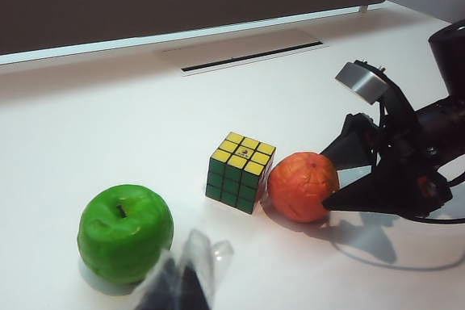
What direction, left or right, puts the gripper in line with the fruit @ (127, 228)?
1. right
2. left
2
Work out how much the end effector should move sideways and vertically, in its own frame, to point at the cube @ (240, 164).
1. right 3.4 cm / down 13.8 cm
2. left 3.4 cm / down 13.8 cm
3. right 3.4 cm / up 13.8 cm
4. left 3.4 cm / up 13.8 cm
1
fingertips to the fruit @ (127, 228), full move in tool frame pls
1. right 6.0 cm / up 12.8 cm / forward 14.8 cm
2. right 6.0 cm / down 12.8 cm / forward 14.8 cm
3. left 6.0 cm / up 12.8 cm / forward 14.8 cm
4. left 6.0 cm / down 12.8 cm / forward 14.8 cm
4
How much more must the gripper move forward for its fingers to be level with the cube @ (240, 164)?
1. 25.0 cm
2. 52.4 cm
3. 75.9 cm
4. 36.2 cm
1
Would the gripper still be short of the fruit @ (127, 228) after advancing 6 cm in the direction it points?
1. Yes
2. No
1
